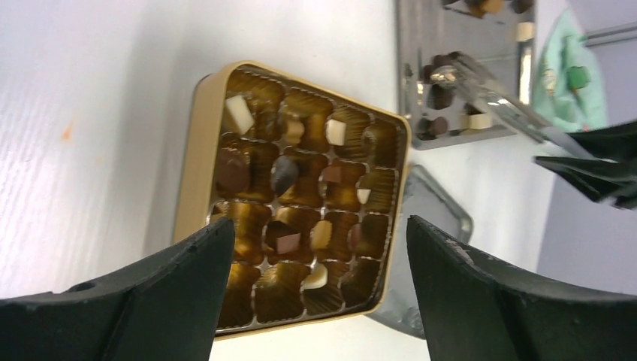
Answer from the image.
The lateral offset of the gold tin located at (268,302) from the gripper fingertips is 4.0 cm left.
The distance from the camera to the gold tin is 24.5 cm.
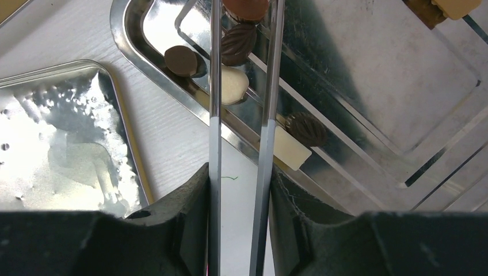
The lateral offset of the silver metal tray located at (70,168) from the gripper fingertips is 15.4 cm left.
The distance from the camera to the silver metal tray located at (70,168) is 22.3 cm.
